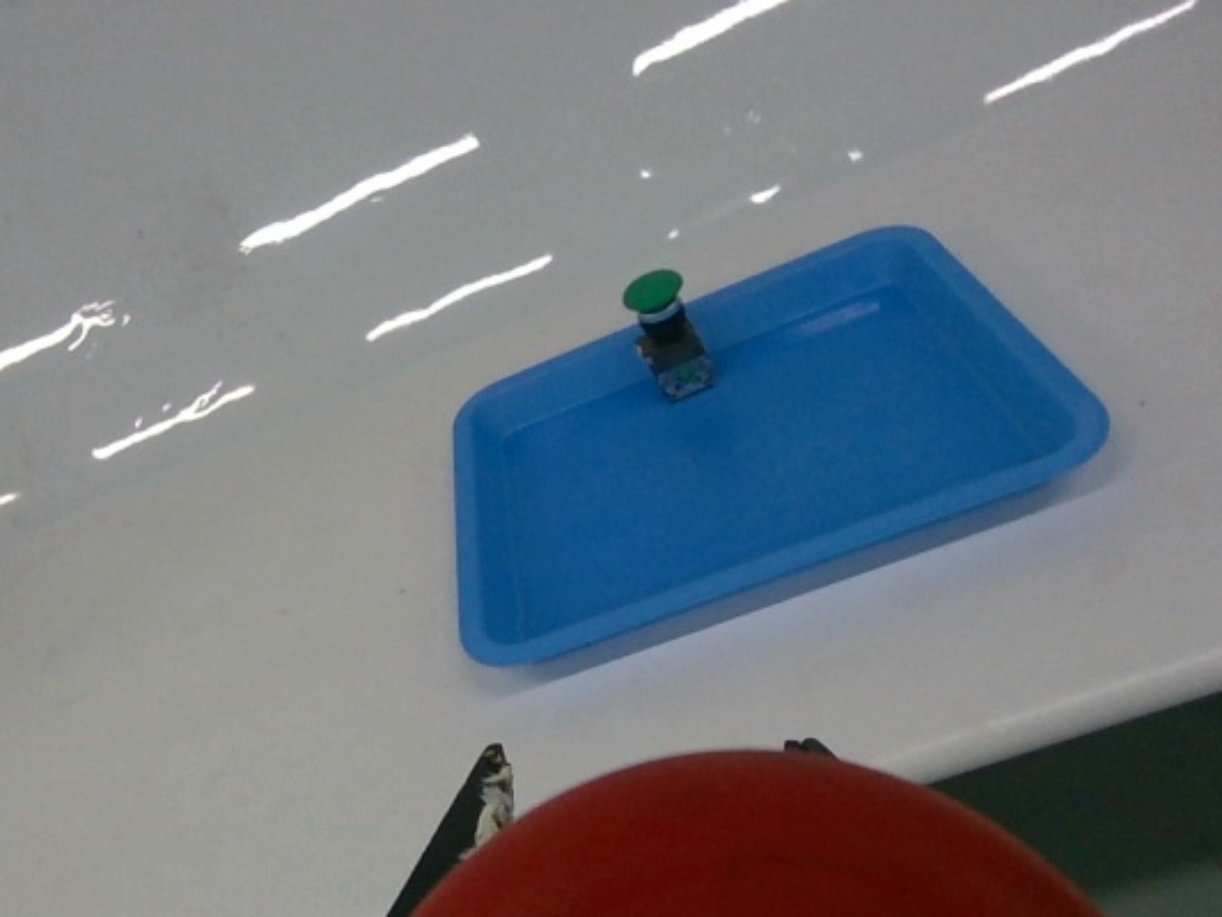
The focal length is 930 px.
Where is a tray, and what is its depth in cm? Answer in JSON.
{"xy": [881, 402], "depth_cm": 52.1}
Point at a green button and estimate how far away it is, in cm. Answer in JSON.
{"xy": [652, 292], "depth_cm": 55.0}
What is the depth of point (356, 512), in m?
0.656
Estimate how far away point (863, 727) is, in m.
0.391
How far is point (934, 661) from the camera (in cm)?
40.0
